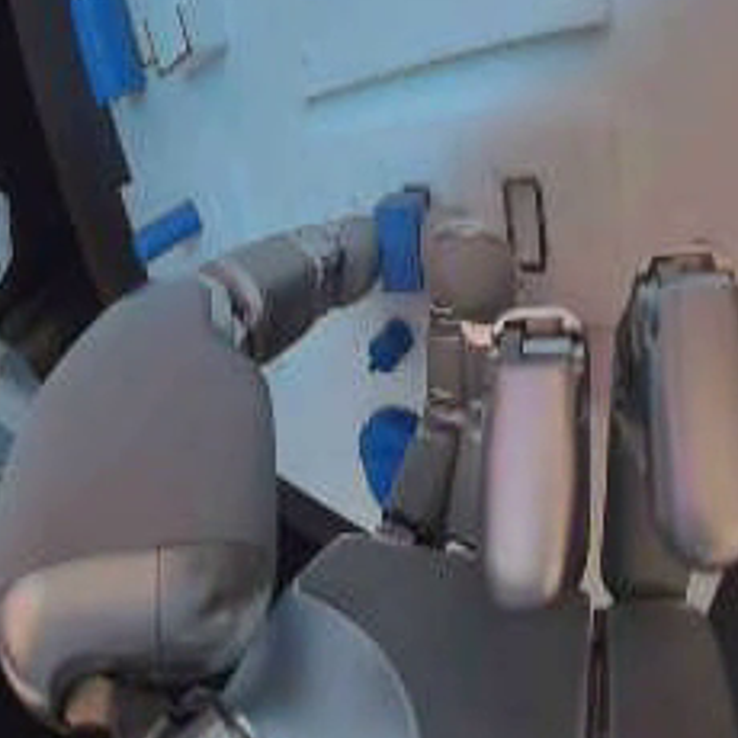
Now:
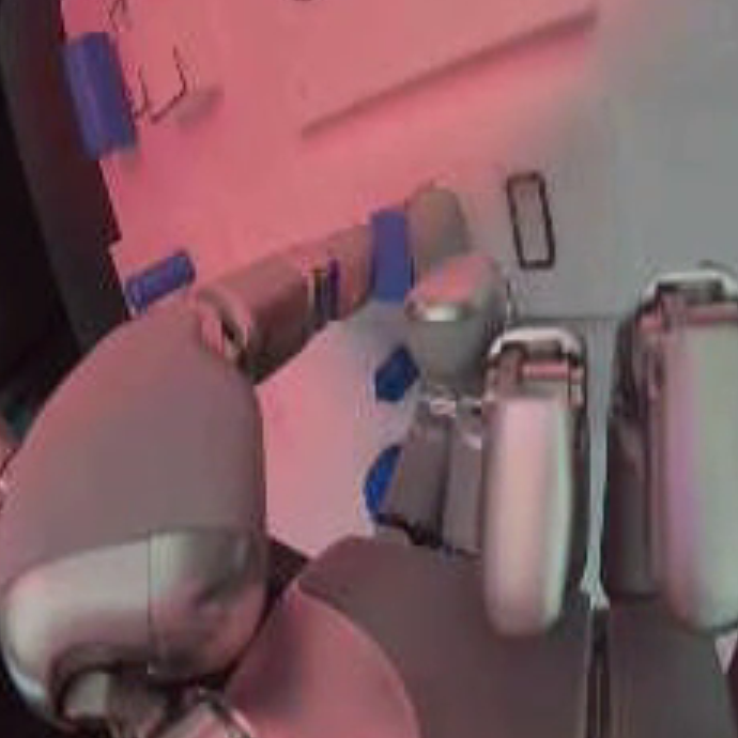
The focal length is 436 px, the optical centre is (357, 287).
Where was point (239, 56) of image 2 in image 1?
[245, 19]
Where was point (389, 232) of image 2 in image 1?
[393, 226]
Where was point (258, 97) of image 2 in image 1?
[264, 63]
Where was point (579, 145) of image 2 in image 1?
[582, 154]
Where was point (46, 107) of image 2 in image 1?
[55, 47]
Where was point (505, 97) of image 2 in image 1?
[511, 95]
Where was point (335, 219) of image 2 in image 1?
[341, 197]
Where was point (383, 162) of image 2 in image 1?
[387, 142]
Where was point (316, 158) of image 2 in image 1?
[321, 130]
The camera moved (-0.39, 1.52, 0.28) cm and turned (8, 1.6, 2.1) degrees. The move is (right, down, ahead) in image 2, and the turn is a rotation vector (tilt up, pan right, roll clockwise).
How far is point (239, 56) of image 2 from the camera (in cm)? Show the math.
In image 1: (245, 19)
Lens distortion: too large to triangulate
Depth ≈ 17.4 cm
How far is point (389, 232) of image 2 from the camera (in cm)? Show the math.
In image 1: (393, 226)
Lens distortion: too large to triangulate
Depth ≈ 13.0 cm
